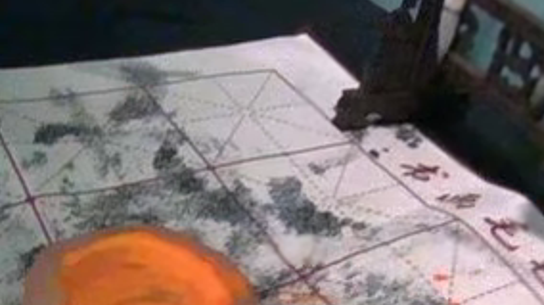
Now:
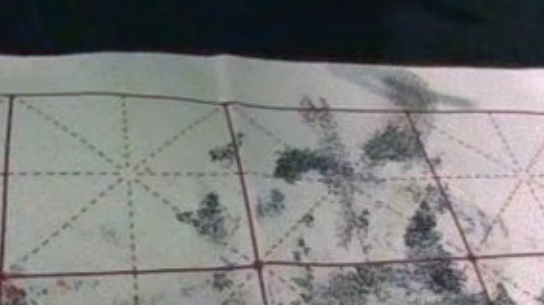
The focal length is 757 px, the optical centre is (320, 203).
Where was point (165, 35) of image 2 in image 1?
out of view
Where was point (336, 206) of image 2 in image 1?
[91, 154]
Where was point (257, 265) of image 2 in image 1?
[30, 200]
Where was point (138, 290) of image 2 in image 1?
out of view
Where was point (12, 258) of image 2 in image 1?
out of view
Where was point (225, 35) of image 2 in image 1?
out of view
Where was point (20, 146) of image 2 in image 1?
out of view
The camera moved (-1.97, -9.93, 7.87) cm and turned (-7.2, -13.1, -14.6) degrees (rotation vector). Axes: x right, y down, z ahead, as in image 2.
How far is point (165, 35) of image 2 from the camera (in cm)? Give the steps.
In image 1: out of view, so can't triangulate
Estimated depth ≈ 40.1 cm
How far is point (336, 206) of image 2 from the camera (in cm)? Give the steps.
In image 1: (91, 154)
Lens distortion: small
With the camera's turn undone = (91, 154) rotated by (7.2, 13.1, 14.6) degrees = (297, 28)
Disparity in y = 28 − 206 = -178 px
Pixels from centre = 28 − 203 = -175 px
Depth = (focal length × move down − pixels from centre × move ahead) / disparity = (757 × (-9.93) − (-175) × 7.87) / (-178) = (-7517.01 − (-1377.25)) / (-178) = -6139.76 / (-178) = 34.5 cm
